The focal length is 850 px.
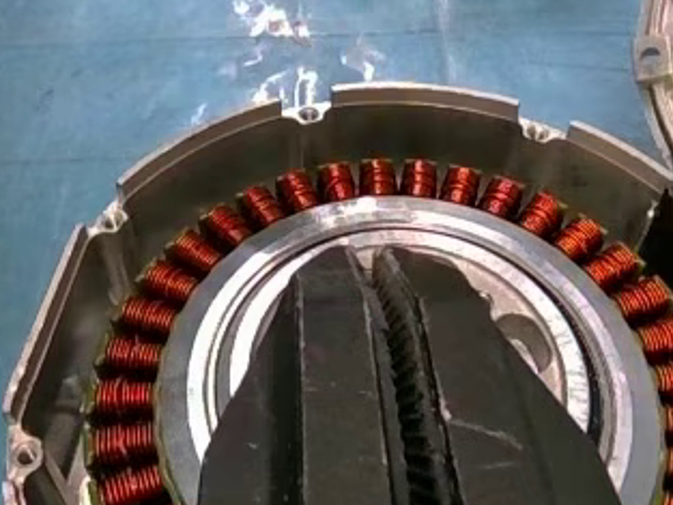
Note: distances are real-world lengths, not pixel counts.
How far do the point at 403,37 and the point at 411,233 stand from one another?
0.088 metres

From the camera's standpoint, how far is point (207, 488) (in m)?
0.063

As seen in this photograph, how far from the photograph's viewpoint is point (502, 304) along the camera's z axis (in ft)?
0.366

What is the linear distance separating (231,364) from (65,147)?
83 mm

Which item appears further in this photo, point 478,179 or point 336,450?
point 478,179

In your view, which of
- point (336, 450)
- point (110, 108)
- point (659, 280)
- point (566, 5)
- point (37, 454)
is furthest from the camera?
point (566, 5)

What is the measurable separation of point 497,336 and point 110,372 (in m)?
0.053

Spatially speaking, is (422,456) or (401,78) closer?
(422,456)

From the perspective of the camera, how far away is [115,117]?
174mm

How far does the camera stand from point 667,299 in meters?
0.116

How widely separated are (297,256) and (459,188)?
0.028 m

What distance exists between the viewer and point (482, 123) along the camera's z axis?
5.06 inches

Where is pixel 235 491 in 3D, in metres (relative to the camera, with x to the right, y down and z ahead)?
(-0.008, 0.017, 0.063)

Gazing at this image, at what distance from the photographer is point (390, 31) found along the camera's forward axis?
0.636ft

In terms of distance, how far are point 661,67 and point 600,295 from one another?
0.118 ft

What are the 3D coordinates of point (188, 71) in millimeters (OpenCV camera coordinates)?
(-33, -40, 183)

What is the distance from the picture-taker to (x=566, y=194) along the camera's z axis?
0.128 m

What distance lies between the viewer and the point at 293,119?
0.127 metres

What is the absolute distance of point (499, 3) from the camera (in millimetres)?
201

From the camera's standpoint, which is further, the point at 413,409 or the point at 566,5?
the point at 566,5

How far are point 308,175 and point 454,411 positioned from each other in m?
0.067

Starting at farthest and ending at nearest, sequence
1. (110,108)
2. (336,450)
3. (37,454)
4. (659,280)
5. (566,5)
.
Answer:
1. (566,5)
2. (110,108)
3. (659,280)
4. (37,454)
5. (336,450)

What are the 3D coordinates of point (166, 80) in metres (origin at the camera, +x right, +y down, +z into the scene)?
(-0.037, -0.037, 0.181)
